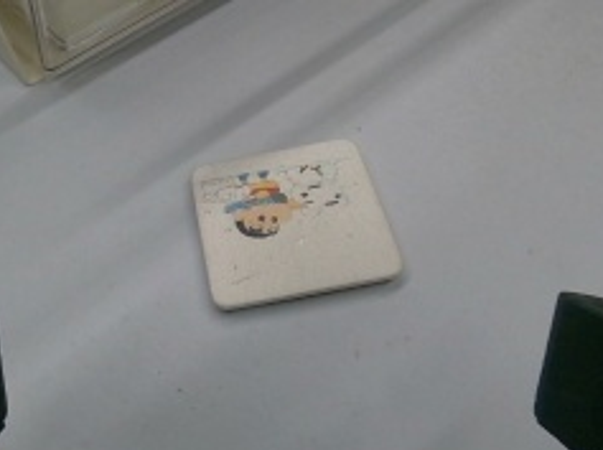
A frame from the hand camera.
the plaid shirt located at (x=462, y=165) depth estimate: not in the image
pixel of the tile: (x=296, y=225)
